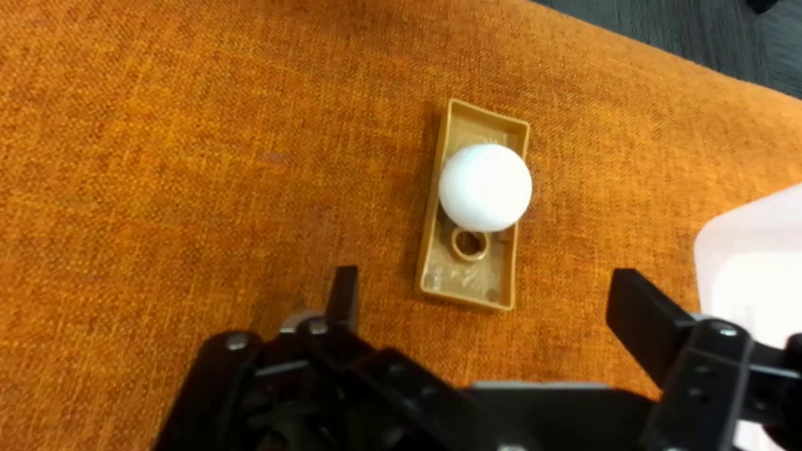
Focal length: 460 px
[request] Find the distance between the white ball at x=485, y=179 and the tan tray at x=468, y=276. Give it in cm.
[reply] 4.3 cm
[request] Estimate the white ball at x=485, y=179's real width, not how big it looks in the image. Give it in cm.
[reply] 3.7 cm
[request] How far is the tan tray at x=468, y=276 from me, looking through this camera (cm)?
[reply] 19.5 cm
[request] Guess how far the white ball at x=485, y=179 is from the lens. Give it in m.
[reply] 0.178 m
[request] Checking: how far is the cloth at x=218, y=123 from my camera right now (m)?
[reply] 0.184 m
